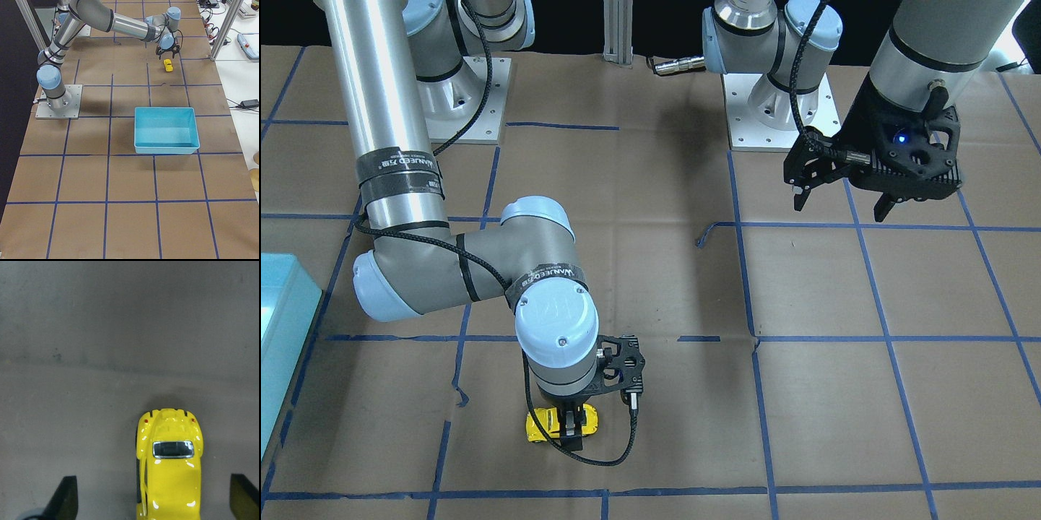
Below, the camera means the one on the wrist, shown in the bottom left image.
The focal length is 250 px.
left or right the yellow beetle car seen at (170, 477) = Right.
